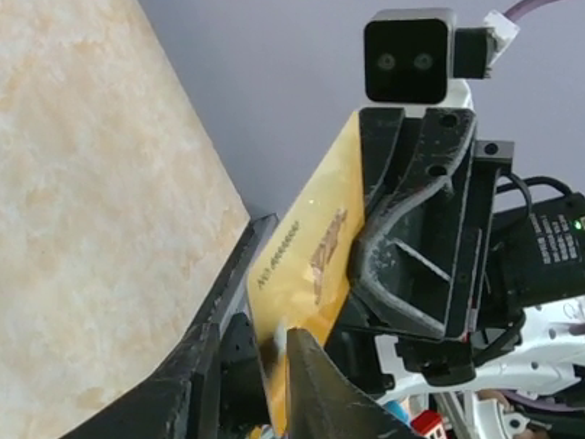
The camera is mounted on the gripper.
In this photo, of the spot at pixel column 558, row 341 and the spot at pixel column 139, row 189, the one closer to the camera is the spot at pixel column 558, row 341.
Relative to the camera, the spot at pixel column 160, row 134 sits at a depth of 0.631 m.
Looking through the camera, the spot at pixel column 16, row 180 is about 0.425 m away.
Depth comparison of the spot at pixel column 348, row 325 and the spot at pixel column 556, row 354: the farther is the spot at pixel column 556, row 354.
The camera sees the spot at pixel column 351, row 61 at a depth of 0.725 m.
The estimated distance from the spot at pixel column 351, row 61 to the spot at pixel column 348, row 325 is 0.503 m.
The Euclidean distance from the spot at pixel column 16, row 180 to the spot at pixel column 558, row 341 measures 0.400 m.
